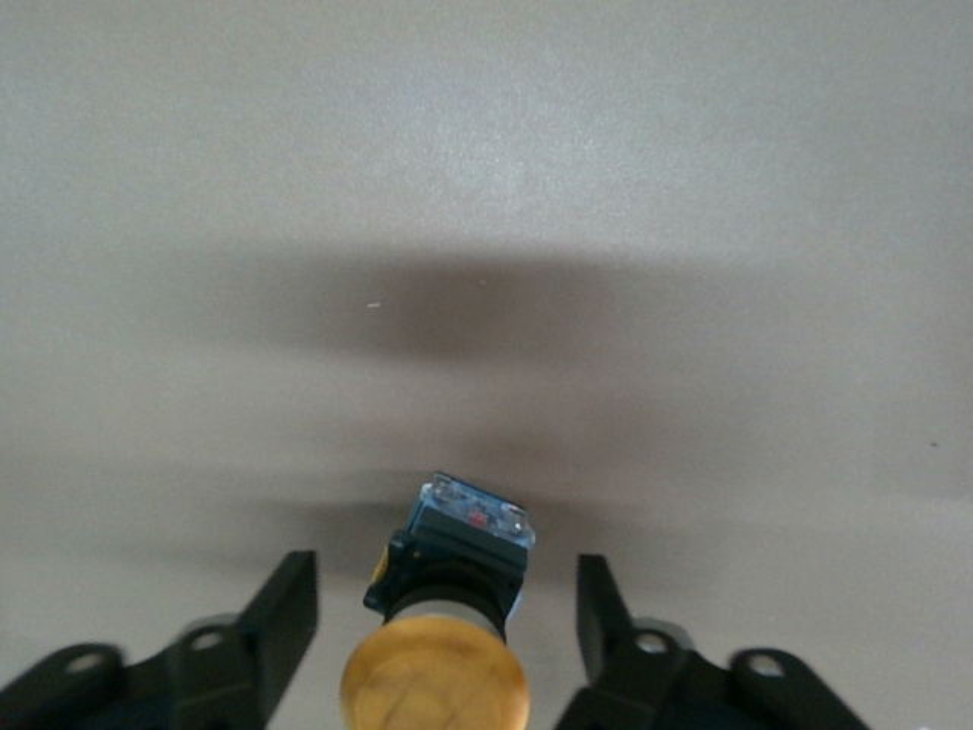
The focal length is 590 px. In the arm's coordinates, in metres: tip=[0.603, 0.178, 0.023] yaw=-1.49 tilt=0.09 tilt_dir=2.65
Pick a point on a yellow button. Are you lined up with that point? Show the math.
Yellow button: pixel (440, 639)
Going straight down, the gripper lands at: (460, 533)
Error right in the image ≈ 0.002 m
Error up in the image ≈ 0.018 m (as if seen from straight overhead; perspective puts the point's pixel below the landing spot)
Image right, in the arm's axes = (cos(yaw), sin(yaw)) = (cos(-1.49), sin(-1.49)) = (0.081, -0.997)
Image up, in the arm's axes = (-sin(yaw), cos(yaw)) = (0.997, 0.081)
Move = error right × image right + error up × image up = 0.002 × (0.081, -0.997) + 0.018 × (0.997, 0.081) = (0.018, -0.001) m
Target = tip + move = (0.603, 0.178) + (0.018, -0.001) = (0.621, 0.177) m
Length of the move = √(0.018² + (-0.001)²) = 0.018 m
Lined up (within 0.02 m)? 0.018 < 0.02, so yes
